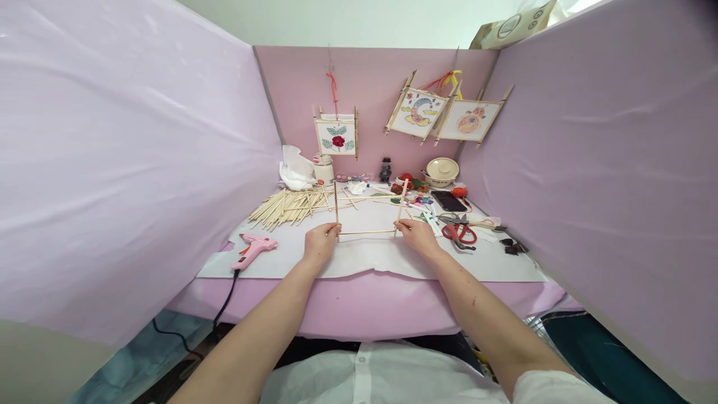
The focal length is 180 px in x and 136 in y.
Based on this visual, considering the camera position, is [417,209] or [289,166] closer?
[417,209]

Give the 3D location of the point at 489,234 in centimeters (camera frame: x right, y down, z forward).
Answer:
(36.8, 12.7, 52.3)

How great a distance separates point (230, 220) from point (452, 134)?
0.783 metres

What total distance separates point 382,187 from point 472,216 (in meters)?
0.379

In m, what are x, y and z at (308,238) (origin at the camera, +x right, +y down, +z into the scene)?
(-0.117, 0.106, 0.389)

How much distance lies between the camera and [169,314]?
0.509 m

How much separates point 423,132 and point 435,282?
1.930 ft

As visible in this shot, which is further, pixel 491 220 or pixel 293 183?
pixel 293 183

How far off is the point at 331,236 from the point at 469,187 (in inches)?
24.16

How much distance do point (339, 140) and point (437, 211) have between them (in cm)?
47.8

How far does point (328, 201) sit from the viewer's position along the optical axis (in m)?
0.681

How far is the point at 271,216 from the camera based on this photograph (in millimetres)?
586

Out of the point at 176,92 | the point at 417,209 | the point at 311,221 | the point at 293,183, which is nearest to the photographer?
the point at 176,92

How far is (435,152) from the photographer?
0.802 meters

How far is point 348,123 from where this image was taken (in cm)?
59.6

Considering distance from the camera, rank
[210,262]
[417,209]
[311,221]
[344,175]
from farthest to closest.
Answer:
[344,175] > [417,209] > [311,221] > [210,262]

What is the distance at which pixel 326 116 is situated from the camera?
0.689m

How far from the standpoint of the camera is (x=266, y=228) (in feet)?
1.783

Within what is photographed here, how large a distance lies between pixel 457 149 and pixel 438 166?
0.464 ft

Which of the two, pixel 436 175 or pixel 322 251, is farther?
pixel 436 175

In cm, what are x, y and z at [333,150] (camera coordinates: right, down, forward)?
(-10.8, -24.7, 66.0)

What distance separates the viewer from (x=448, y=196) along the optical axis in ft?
2.874

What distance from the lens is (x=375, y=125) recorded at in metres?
0.739
